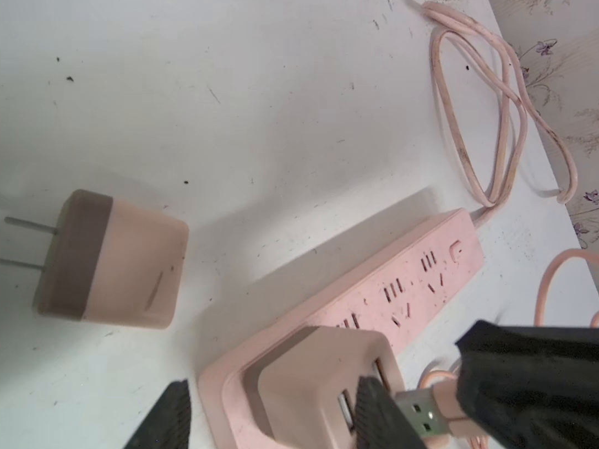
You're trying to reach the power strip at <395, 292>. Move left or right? It's right for the power strip at <395, 292>.
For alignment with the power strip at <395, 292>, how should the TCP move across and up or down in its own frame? You'd move 2.7 inches to the right and 2.3 inches down.
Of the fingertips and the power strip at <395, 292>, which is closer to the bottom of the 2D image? The fingertips are closer to the bottom edge than the power strip at <395, 292>.
